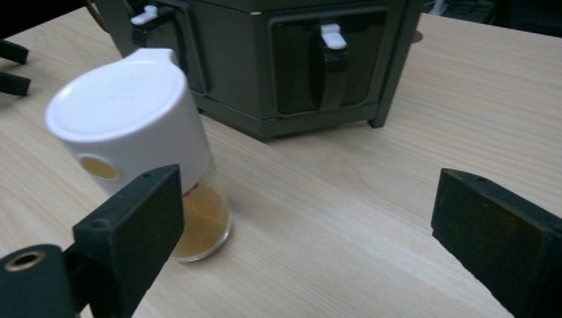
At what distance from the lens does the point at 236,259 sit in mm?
189

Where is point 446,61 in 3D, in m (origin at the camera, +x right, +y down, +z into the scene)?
(0.188, -0.110, 0.325)

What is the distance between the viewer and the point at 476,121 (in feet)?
0.849

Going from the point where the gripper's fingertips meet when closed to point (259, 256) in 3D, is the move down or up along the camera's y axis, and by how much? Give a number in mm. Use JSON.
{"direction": "down", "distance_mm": 58}

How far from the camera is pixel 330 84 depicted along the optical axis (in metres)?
0.174

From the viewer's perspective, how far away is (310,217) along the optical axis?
0.676 feet

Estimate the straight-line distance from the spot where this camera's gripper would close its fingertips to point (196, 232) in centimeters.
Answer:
8.2

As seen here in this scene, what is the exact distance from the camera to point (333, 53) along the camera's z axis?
16.7cm

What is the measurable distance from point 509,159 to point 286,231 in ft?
0.614

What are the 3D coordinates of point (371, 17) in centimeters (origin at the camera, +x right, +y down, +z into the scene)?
(5.6, -8.7, 17.7)

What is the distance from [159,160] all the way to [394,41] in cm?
16.9

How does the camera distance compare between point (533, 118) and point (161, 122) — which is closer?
point (161, 122)

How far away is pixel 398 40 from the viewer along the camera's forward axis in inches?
7.63

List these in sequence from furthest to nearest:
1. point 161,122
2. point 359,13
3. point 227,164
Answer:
point 227,164 → point 359,13 → point 161,122

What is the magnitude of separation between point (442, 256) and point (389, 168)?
0.075 metres

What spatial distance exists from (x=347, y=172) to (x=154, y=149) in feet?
0.515

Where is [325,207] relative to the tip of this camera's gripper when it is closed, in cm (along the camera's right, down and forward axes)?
(2.4, 2.9, 9.9)

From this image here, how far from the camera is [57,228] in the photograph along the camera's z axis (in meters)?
0.214

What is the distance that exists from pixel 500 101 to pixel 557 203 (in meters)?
0.115

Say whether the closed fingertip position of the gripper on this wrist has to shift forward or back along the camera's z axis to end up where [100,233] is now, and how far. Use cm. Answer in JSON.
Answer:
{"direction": "back", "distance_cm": 5.5}

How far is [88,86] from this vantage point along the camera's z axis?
12.5 cm

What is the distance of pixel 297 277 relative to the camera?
0.586 ft

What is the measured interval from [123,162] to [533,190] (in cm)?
26.5

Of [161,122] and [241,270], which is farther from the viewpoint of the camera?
[241,270]

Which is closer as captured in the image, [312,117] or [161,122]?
[161,122]

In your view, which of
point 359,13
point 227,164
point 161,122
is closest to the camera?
point 161,122

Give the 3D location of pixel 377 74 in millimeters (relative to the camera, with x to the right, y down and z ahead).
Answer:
(71, -61, 210)
